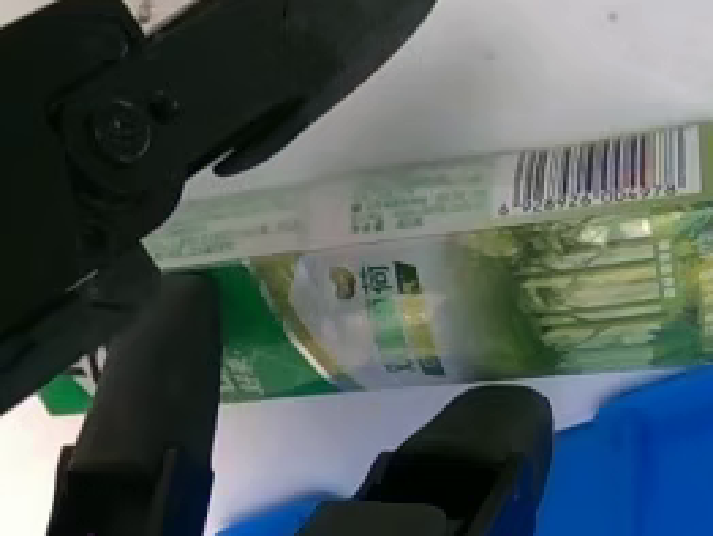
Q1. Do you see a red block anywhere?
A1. no

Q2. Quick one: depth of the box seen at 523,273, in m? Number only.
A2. 0.185

